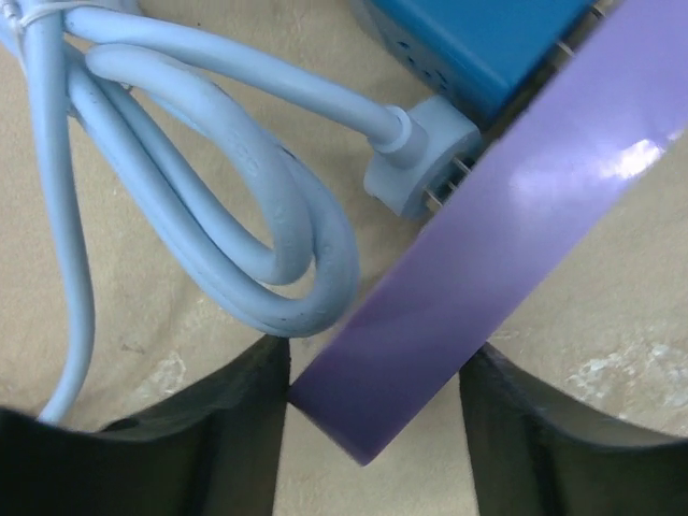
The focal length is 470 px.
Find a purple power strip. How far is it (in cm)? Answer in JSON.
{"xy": [667, 51], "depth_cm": 9.1}
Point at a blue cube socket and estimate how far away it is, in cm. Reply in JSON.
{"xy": [473, 45], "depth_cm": 10.8}
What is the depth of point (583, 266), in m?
0.165
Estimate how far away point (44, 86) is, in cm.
10.0
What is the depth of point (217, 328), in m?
0.181
